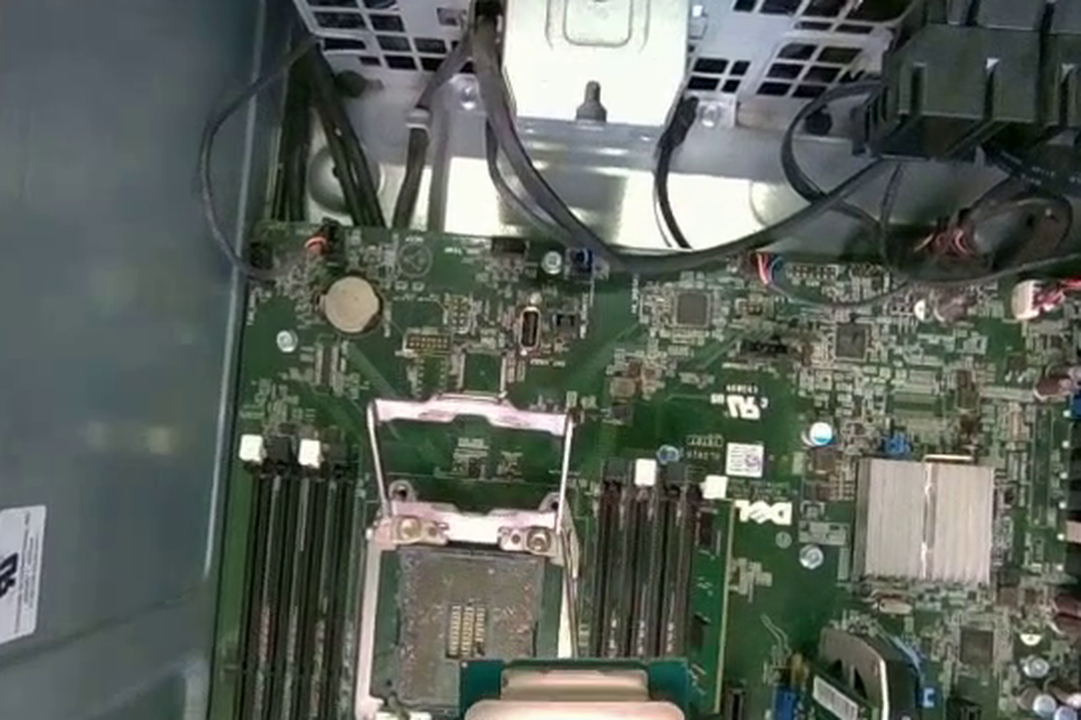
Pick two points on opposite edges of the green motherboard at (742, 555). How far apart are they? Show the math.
Actual span ~ 30.0 cm
Edge pixels: (226, 523), (1062, 575)
Apparent span = sqrt((1062 - 226)**2 + (575 - 523)**2) = 838 px
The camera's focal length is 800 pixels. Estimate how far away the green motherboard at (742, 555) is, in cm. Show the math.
Distance = focal length * actual span / apparent span = 800 * 30.0 / 838 = 28.6 cm
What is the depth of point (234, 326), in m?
0.284
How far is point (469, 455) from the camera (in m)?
0.286
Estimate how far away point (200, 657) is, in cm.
27.7
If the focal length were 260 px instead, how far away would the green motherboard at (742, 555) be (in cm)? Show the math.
Distance = focal length * actual span / apparent span = 260 * 30.0 / 838 = 9.3 cm
